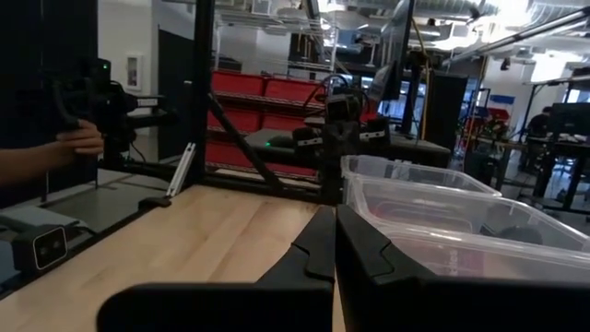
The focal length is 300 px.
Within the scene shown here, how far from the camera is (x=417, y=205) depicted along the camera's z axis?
0.457 metres

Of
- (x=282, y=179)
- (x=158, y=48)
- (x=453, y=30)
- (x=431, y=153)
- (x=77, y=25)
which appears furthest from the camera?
(x=453, y=30)

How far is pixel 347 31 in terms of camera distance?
16.378ft

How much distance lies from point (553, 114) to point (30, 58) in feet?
17.284

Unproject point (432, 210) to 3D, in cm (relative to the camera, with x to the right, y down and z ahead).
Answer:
(20.6, 6.5, 45.4)

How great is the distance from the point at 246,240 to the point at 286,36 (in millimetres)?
4907

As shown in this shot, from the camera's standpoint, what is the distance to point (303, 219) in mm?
649

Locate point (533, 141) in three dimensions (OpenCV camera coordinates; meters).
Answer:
(3.017, -0.336, 3.793)

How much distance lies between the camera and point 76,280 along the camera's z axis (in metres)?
0.371

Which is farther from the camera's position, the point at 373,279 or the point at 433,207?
the point at 433,207

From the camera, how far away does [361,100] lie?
25.46 inches

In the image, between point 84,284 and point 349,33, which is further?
point 349,33

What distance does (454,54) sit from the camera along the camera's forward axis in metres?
5.186

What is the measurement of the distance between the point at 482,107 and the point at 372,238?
18.947 ft

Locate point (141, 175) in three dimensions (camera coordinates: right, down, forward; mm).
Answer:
(-430, 22, 819)

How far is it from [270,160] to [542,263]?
0.894 meters

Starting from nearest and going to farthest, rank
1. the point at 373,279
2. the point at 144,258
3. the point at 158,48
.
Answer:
the point at 373,279 < the point at 144,258 < the point at 158,48

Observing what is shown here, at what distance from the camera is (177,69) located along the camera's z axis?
397.8cm

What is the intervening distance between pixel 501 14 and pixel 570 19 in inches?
30.30

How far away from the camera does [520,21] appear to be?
4.209 meters

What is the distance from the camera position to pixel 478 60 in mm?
5154

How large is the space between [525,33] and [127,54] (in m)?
5.423

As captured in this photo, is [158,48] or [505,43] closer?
[158,48]
